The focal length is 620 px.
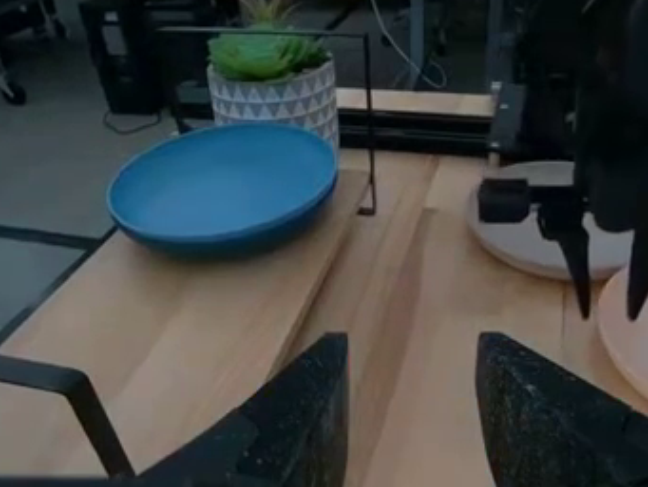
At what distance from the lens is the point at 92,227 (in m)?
2.391

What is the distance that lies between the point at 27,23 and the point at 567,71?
4.079 metres

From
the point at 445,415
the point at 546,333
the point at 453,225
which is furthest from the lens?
the point at 453,225

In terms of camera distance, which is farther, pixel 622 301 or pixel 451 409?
pixel 622 301

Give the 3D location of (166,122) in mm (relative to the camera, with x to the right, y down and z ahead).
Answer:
(-785, -604, 3166)

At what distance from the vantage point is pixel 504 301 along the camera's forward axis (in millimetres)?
494

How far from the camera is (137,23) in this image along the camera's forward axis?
3.033 meters

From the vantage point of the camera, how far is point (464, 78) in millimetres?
3195

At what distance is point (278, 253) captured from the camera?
502mm

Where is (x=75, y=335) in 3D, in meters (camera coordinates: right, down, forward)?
(-0.170, 0.064, 0.433)

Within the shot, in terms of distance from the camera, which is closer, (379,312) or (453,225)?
(379,312)

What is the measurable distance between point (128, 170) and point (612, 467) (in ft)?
1.816

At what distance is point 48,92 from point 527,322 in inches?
146.49

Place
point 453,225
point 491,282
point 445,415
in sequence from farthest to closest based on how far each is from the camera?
point 453,225
point 491,282
point 445,415

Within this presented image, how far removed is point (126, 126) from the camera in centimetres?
317.8

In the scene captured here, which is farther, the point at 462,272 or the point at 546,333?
the point at 462,272

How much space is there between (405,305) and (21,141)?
10.088 feet

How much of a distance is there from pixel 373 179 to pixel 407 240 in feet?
0.296

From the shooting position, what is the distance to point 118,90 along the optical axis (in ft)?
10.662

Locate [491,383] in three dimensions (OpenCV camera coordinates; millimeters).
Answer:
(27, 22, 95)

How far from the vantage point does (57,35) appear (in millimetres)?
4447

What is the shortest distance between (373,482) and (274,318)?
0.130m

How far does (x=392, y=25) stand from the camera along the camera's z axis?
350.5 cm
